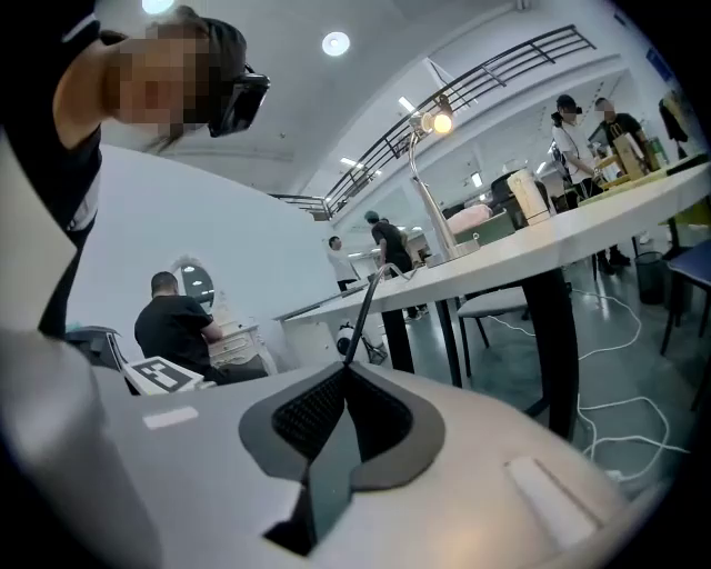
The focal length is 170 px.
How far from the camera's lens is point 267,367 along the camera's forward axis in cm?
118.3

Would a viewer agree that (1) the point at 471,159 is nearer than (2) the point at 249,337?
No

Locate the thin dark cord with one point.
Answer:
[363,307]

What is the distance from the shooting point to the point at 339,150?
4.859 meters

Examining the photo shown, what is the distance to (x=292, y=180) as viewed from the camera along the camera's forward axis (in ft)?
18.557

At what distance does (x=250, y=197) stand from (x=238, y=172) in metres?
4.754

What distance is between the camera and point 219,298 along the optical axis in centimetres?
137.8

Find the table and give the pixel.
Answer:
[577, 221]

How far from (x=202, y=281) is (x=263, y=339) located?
2.736ft

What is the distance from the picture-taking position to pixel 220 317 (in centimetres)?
133.5

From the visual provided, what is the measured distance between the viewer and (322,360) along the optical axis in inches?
51.85

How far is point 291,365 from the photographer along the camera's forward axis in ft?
5.476

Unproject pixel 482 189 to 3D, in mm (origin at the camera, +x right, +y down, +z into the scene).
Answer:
(3675, -2600, 3668)

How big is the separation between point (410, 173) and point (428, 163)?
0.377 meters

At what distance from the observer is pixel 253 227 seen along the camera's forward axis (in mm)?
1802

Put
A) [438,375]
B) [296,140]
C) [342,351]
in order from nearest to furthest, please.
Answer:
1. [438,375]
2. [342,351]
3. [296,140]

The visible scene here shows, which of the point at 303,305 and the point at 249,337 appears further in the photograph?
the point at 303,305

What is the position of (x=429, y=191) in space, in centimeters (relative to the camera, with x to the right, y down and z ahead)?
(21.6, -25.1, 41.1)

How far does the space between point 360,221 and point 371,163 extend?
155.6 centimetres
